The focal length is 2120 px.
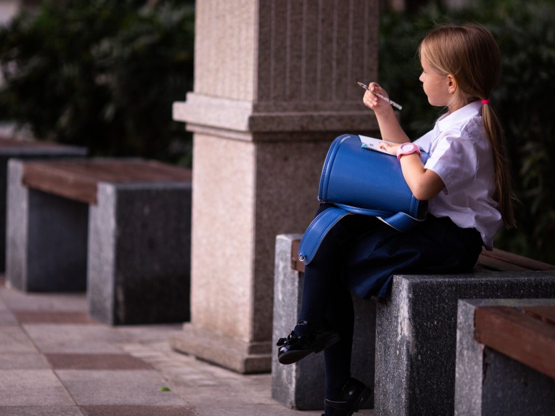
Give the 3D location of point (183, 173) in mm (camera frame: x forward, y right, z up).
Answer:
(12311, -547, 202)

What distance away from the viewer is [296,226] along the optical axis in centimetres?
936

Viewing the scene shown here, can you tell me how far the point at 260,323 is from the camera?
9.40 metres

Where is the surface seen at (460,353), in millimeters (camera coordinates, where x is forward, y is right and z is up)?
(6141, 530, -422)

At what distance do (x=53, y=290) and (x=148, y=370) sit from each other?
3.76m

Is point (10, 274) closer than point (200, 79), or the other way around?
point (200, 79)

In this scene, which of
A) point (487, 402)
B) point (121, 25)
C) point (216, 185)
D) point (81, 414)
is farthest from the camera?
point (121, 25)

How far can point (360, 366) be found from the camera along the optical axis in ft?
26.5

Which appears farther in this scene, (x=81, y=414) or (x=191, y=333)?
(x=191, y=333)

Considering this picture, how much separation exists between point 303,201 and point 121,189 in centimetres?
186

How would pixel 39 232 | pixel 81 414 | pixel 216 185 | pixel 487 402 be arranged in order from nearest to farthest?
pixel 487 402
pixel 81 414
pixel 216 185
pixel 39 232

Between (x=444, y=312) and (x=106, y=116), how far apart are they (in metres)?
9.94

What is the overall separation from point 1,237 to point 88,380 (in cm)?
535

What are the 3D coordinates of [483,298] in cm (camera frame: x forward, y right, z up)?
(683, 66, -29)

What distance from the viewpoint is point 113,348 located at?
1028 centimetres

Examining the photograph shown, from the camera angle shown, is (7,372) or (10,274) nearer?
(7,372)

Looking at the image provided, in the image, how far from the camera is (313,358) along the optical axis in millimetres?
8244

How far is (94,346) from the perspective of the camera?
10.3 meters

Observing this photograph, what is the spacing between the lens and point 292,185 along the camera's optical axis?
9.30m

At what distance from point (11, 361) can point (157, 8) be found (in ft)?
29.4

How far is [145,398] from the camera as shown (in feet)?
27.7

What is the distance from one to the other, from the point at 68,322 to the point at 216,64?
92.0 inches

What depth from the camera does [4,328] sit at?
1093cm
